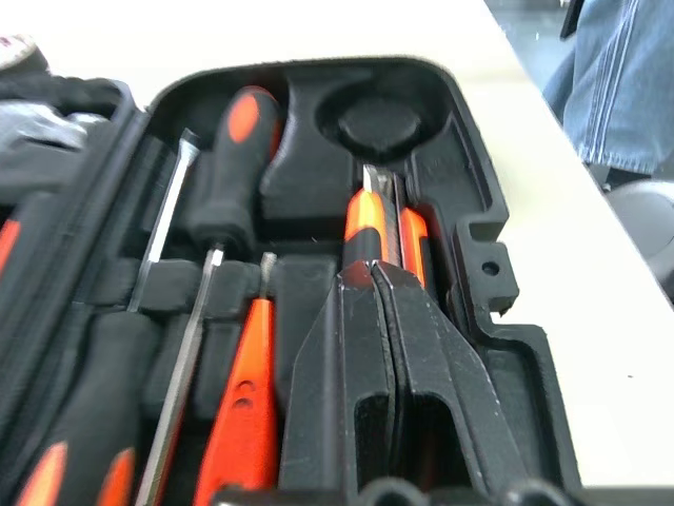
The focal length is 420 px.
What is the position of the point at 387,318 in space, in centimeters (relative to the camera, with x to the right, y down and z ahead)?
(0.8, 1.0, 6.9)

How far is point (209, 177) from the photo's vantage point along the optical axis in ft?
0.509

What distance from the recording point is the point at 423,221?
14.0cm

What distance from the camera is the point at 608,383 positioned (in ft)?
0.384

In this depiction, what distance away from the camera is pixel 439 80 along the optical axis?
172 millimetres

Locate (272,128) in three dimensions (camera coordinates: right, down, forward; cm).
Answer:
(-2.6, -5.1, 16.7)

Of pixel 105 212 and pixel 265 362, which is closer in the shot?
pixel 265 362

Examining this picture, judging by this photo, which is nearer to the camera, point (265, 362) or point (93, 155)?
point (265, 362)

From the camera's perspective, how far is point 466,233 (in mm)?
124

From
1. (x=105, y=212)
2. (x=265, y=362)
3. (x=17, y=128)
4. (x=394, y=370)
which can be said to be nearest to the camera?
(x=394, y=370)

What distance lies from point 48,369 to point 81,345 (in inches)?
0.39

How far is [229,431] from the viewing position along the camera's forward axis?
0.099 metres

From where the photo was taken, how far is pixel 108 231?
13.9cm

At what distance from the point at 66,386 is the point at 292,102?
13.0 centimetres

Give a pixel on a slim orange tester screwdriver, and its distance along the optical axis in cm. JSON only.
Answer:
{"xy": [242, 416], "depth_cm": 10.1}

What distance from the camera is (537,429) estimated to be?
0.094 meters

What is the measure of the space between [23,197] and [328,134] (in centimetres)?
11.7

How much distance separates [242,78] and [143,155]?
2.17 inches
